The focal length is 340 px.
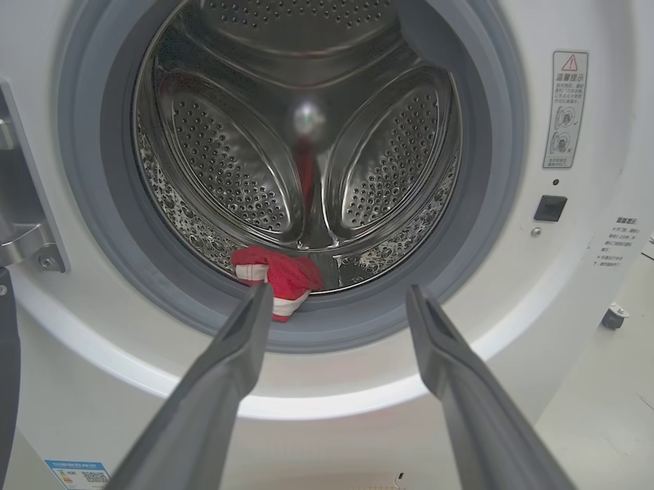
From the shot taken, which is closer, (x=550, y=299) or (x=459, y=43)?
(x=459, y=43)

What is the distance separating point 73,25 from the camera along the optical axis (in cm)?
18.3

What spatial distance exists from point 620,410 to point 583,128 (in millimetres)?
695

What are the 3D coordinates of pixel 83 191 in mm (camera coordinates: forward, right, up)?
(232, -166, 36)

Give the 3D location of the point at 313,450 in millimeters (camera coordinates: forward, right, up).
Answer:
(366, -14, -224)

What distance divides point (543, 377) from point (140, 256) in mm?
387

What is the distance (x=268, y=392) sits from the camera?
0.338 m

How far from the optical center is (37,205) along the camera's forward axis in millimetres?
233

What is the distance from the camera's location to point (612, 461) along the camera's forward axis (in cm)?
52.2

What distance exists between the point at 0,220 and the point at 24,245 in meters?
0.023

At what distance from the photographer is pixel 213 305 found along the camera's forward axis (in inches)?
11.66

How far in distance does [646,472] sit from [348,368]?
600 millimetres

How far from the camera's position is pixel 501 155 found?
8.85 inches

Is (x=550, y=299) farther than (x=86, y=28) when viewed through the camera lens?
Yes

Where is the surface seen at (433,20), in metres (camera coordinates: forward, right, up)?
(0.196, 0.066, 0.138)

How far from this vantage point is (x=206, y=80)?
476 millimetres

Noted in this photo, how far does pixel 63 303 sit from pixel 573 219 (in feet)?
1.362

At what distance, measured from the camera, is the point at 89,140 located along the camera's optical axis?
215 mm

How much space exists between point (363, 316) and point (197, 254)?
6.67 inches

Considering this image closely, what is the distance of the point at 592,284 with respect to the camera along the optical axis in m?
0.267
